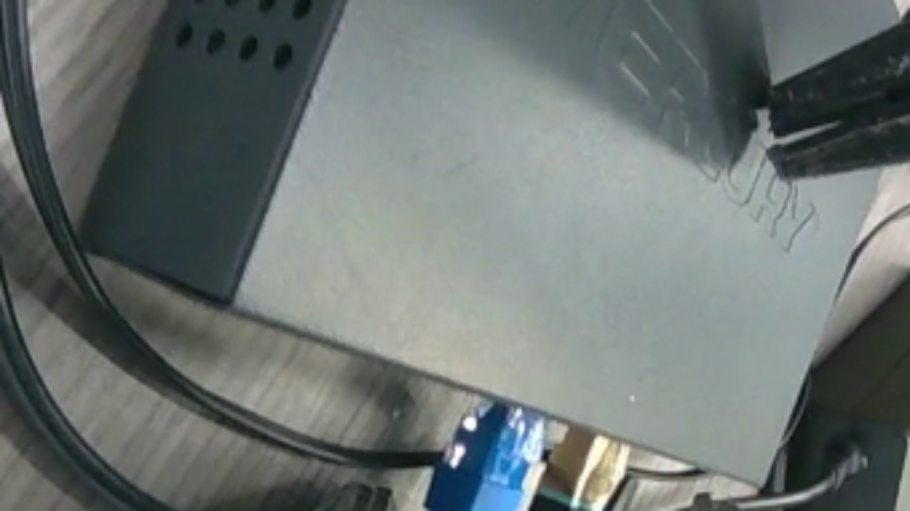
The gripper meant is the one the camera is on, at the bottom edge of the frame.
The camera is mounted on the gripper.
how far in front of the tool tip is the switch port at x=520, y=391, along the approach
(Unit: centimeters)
0.6 centimeters
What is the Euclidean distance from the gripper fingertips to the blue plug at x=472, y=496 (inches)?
0.4 inches
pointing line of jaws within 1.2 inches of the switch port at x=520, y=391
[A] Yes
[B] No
A
